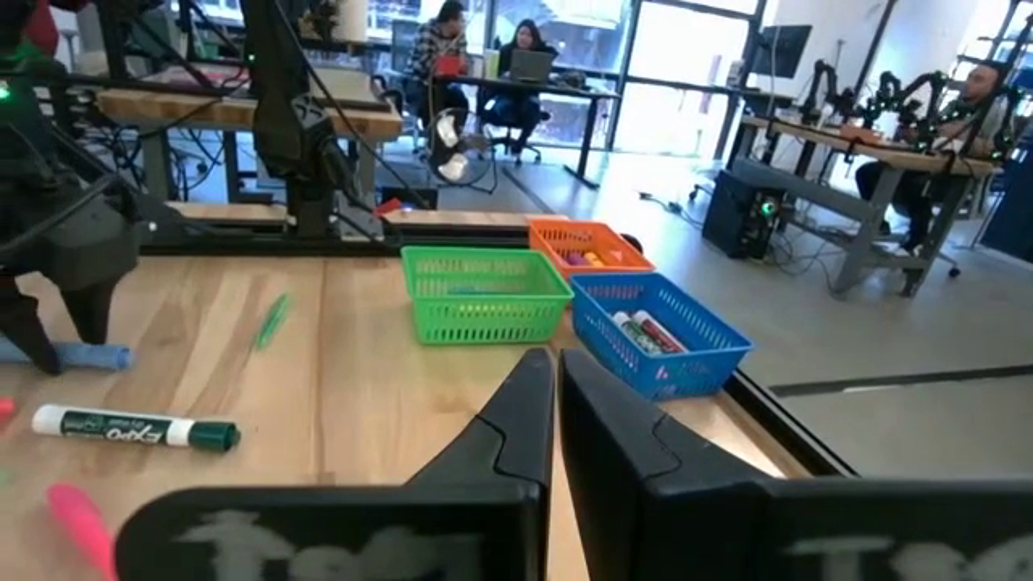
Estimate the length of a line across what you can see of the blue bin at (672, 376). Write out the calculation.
Real span ≈ 17.1 cm
Edge pixels: (574, 276), (721, 387)
Span in pixels = √((721 − 574)² + (387 − 276)²) = 184 px
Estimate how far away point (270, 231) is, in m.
0.633
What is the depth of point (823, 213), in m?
3.581
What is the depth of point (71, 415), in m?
0.323
